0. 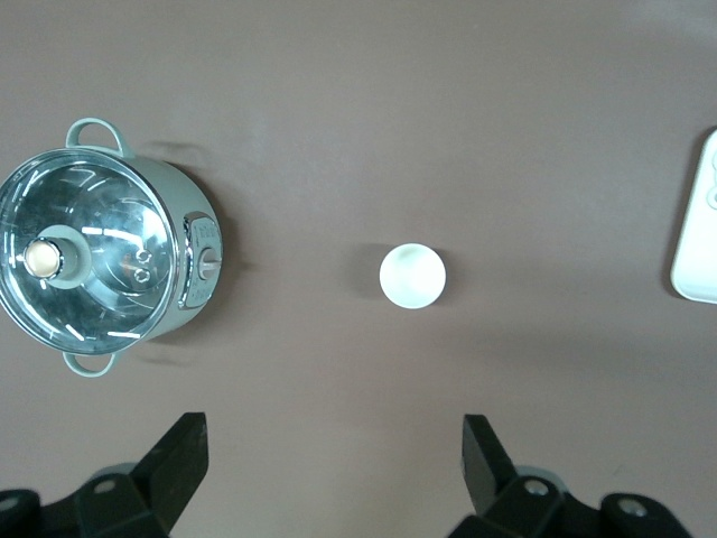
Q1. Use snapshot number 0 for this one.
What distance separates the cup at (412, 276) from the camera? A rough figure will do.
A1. 0.51 m

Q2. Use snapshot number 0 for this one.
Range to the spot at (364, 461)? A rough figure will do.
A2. 0.64 m

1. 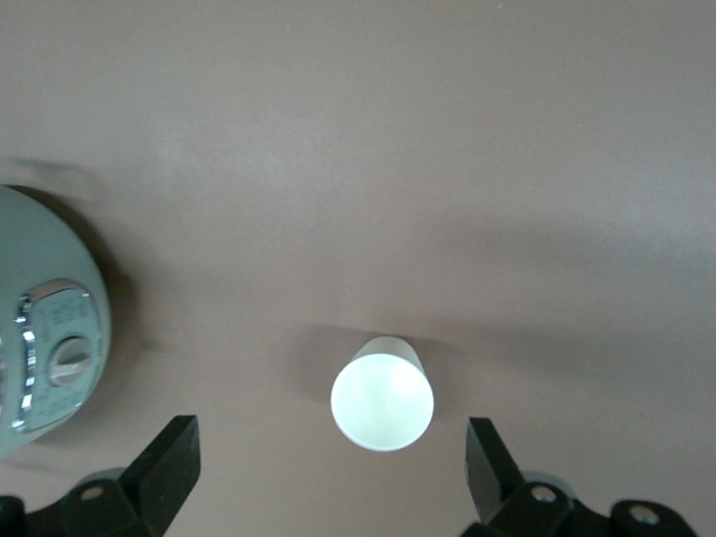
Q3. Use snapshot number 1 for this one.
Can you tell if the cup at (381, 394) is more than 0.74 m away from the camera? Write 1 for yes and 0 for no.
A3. 0

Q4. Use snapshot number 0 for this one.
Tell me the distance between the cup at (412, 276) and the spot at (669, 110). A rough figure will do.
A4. 0.38 m

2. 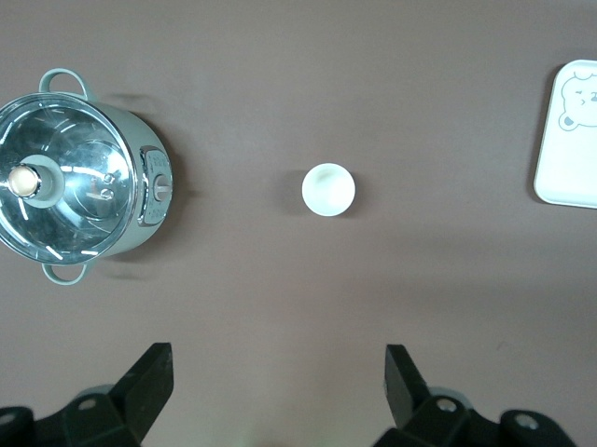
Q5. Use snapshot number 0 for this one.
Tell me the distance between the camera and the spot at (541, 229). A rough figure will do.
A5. 0.57 m

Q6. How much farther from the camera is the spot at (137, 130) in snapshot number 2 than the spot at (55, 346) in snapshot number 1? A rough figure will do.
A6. 0.19 m

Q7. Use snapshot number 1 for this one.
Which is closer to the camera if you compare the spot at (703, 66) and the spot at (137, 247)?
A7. The spot at (703, 66)

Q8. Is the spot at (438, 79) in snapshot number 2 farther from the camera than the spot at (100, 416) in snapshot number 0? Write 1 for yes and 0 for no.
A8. 0

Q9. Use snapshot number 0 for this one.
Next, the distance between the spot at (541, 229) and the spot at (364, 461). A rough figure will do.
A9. 0.41 m

